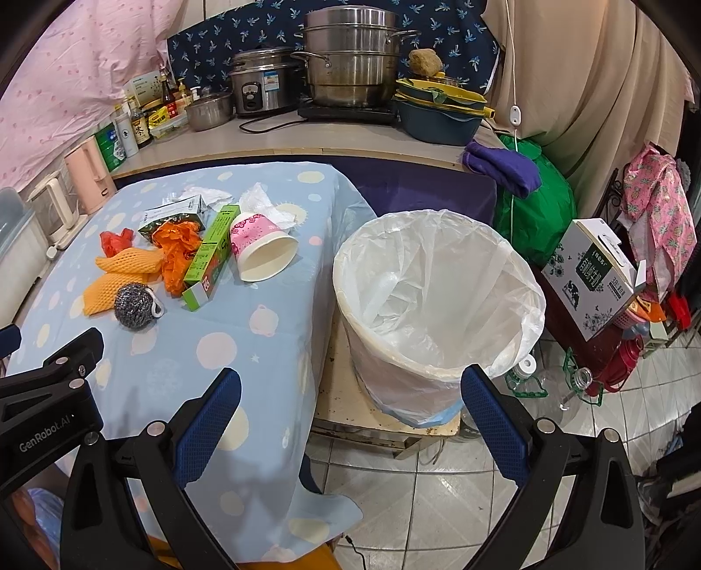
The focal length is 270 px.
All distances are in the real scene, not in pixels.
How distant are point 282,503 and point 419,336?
0.389 metres

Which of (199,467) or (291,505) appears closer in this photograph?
(199,467)

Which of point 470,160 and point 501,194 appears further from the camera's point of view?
point 501,194

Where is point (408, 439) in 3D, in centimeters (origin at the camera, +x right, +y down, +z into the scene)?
(13.5, 35.2, 58.4)

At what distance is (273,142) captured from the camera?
55.5cm

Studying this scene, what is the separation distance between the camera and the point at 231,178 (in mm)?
489

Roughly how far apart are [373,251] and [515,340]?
220mm

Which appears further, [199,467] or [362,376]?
[362,376]

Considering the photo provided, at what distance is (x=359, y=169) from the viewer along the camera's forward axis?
62.3 cm

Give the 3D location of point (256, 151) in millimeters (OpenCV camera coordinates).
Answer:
(-219, -328, 530)

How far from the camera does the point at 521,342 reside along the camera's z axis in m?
0.225

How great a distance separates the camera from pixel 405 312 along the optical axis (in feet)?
1.603

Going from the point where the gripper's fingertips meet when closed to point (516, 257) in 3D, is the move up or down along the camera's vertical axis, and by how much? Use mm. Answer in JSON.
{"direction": "up", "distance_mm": 86}

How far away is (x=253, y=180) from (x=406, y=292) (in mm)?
364

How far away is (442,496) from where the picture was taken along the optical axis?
693mm

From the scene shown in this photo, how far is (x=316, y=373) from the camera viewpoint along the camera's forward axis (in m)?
0.353

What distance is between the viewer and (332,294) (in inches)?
17.70

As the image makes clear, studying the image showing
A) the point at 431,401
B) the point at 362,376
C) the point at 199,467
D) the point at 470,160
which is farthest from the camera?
the point at 470,160

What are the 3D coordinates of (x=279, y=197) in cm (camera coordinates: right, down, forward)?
(-12.6, -16.6, 43.6)

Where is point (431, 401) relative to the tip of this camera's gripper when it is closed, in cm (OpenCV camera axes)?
(8.2, 7.6, 13.2)

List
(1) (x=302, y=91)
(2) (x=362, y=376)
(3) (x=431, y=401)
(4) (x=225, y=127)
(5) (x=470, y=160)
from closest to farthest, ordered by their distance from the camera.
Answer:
(3) (x=431, y=401)
(2) (x=362, y=376)
(5) (x=470, y=160)
(4) (x=225, y=127)
(1) (x=302, y=91)

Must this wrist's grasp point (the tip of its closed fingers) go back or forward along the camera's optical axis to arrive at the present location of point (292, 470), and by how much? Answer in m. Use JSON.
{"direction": "forward", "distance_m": 0.085}

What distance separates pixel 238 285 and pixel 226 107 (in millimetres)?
810

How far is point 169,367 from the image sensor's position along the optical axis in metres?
0.242

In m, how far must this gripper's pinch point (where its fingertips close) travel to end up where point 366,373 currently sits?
0.189

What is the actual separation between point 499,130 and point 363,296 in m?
0.832

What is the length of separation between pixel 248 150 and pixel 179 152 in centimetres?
27.8
